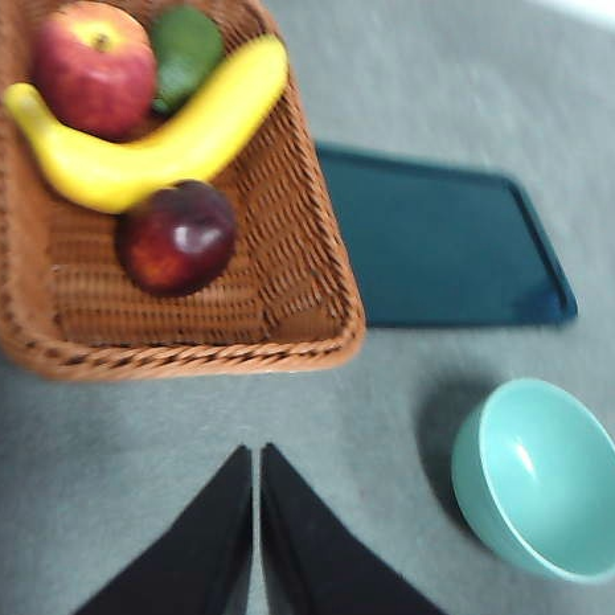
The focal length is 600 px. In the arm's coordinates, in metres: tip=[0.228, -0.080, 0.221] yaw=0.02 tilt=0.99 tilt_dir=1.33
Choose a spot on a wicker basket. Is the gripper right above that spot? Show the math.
Wicker basket: pixel (29, 318)
Going straight down, the gripper lands at: (99, 606)
Error right in the picture ~ -0.057 m
Error up in the picture ~ 0.105 m
Picture right, in the arm's axes = (cos(yaw), sin(yaw)) = (cos(0.02), sin(0.02)) = (1.000, 0.020)
Picture up, in the arm's axes = (-sin(yaw), cos(yaw)) = (-0.020, 1.000)
Move = error right * picture right + error up * picture up = -0.057 * (1.000, 0.020) + 0.105 * (-0.020, 1.000) = (-0.059, 0.104) m
Goal = tip + move = (0.228, -0.080) + (-0.059, 0.104) = (0.169, 0.024) m
Length of the move = sqrt((-0.059)**2 + 0.104**2) = 0.120 m
Lined up (within 0.02 m)? 0.120 >= 0.02, so no
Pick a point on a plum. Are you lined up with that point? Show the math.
Plum: pixel (175, 237)
Going straight down, the gripper lands at: (99, 606)
Error right in the picture ~ 0.003 m
Error up in the picture ~ 0.164 m
Picture right, in the arm's axes = (cos(yaw), sin(yaw)) = (cos(0.02), sin(0.02)) = (1.000, 0.020)
Picture up, in the arm's axes = (-sin(yaw), cos(yaw)) = (-0.020, 1.000)
Move = error right * picture right + error up * picture up = 0.003 * (1.000, 0.020) + 0.164 * (-0.020, 1.000) = (0.000, 0.164) m
Goal = tip + move = (0.228, -0.080) + (0.000, 0.164) = (0.228, 0.084) m
Length of the move = sqrt(0.000**2 + 0.164**2) = 0.164 m
Lined up (within 0.02 m)? 0.164 >= 0.02, so no
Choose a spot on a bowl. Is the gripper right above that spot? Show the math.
Bowl: pixel (545, 479)
Going straight down, the gripper lands at: (99, 606)
Error right in the picture ~ 0.293 m
Error up in the picture ~ 0.095 m
Picture right, in the arm's axes = (cos(yaw), sin(yaw)) = (cos(0.02), sin(0.02)) = (1.000, 0.020)
Picture up, in the arm's axes = (-sin(yaw), cos(yaw)) = (-0.020, 1.000)
Move = error right * picture right + error up * picture up = 0.293 * (1.000, 0.020) + 0.095 * (-0.020, 1.000) = (0.291, 0.101) m
Goal = tip + move = (0.228, -0.080) + (0.291, 0.101) = (0.519, 0.021) m
Length of the move = sqrt(0.291**2 + 0.101**2) = 0.308 m
Lined up (within 0.02 m)? 0.308 >= 0.02, so no
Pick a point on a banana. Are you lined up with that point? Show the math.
Banana: pixel (165, 159)
Going straight down, the gripper lands at: (99, 606)
Error right in the picture ~ -0.005 m (measured in the arm's xy plane; from this camera angle, the point appears right of the landing spot)
Error up in the picture ~ 0.226 m
Picture right, in the arm's axes = (cos(yaw), sin(yaw)) = (cos(0.02), sin(0.02)) = (1.000, 0.020)
Picture up, in the arm's axes = (-sin(yaw), cos(yaw)) = (-0.020, 1.000)
Move = error right * picture right + error up * picture up = -0.005 * (1.000, 0.020) + 0.226 * (-0.020, 1.000) = (-0.010, 0.226) m
Goal = tip + move = (0.228, -0.080) + (-0.010, 0.226) = (0.218, 0.146) m
Length of the move = sqrt((-0.010)**2 + 0.226**2) = 0.226 m
Lined up (within 0.02 m)? 0.226 >= 0.02, so no
